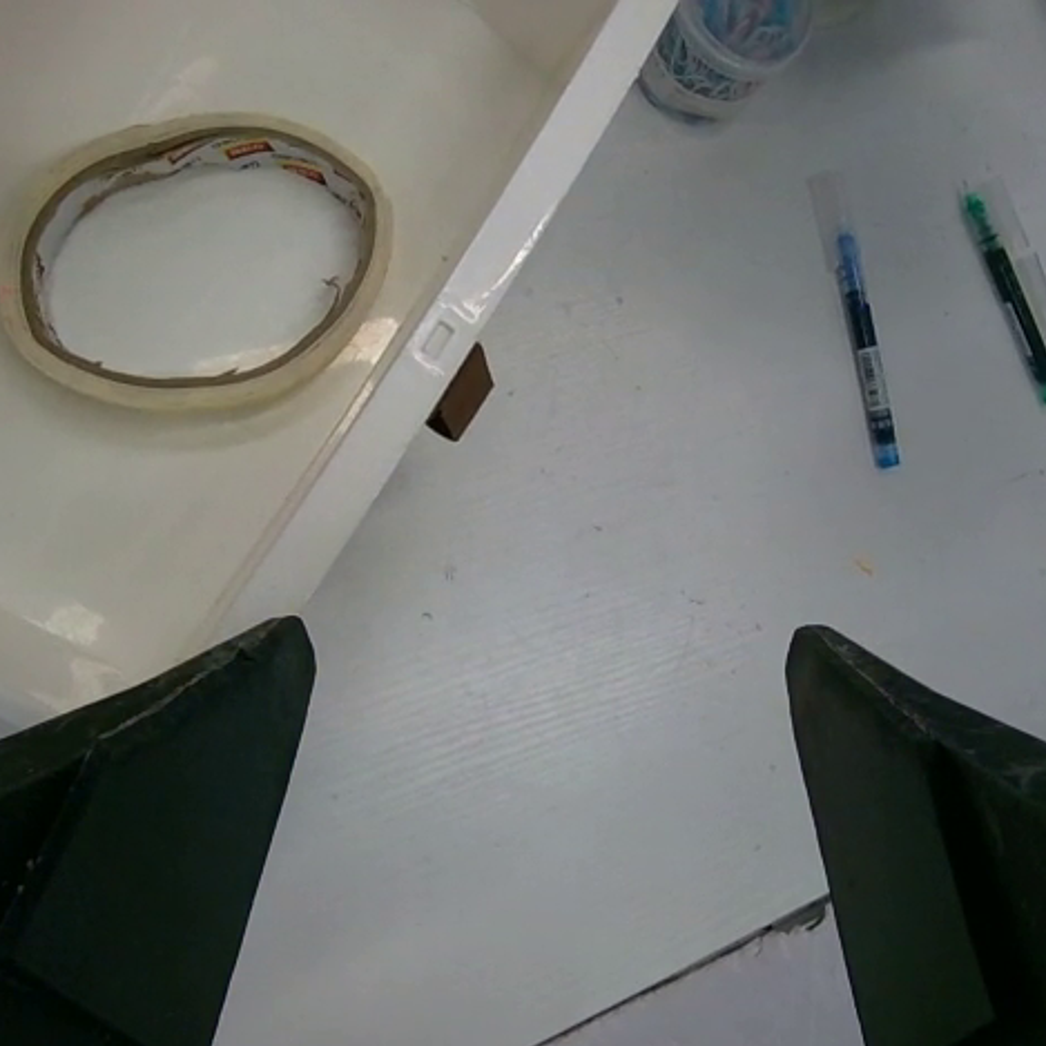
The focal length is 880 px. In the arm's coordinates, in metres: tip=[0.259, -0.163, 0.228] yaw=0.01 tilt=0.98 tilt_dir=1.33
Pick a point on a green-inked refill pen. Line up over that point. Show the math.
Green-inked refill pen: at (1018, 277)
Going straight down, the gripper lands at: (379, 609)
Offset right in the image: about 0.315 m
Offset up in the image: about 0.168 m
Image right, in the arm's axes = (cos(yaw), sin(yaw)) = (cos(0.01), sin(0.01)) = (1.000, 0.010)
Image up, in the arm's axes = (-sin(yaw), cos(yaw)) = (-0.010, 1.000)
Move = offset right * image right + offset up * image up = 0.315 * (1.000, 0.010) + 0.168 * (-0.010, 1.000) = (0.313, 0.171) m
New position = tip + move = (0.259, -0.163) + (0.313, 0.171) = (0.572, 0.008) m
Length of the move = sqrt(0.313^2 + 0.171^2) = 0.357 m
Lined up already (within 0.02 m)? 0.357 >= 0.02, so no
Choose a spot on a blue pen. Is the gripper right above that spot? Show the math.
Blue pen: at (828, 190)
Going straight down, the gripper lands at: (379, 609)
Offset right in the image: about 0.205 m
Offset up in the image: about 0.198 m
Image right, in the arm's axes = (cos(yaw), sin(yaw)) = (cos(0.01), sin(0.01)) = (1.000, 0.010)
Image up, in the arm's axes = (-sin(yaw), cos(yaw)) = (-0.010, 1.000)
Move = offset right * image right + offset up * image up = 0.205 * (1.000, 0.010) + 0.198 * (-0.010, 1.000) = (0.203, 0.200) m
New position = tip + move = (0.259, -0.163) + (0.203, 0.200) = (0.462, 0.037) m
Length of the move = sqrt(0.203^2 + 0.200^2) = 0.285 m
Lined up (within 0.02 m)? 0.285 >= 0.02, so no
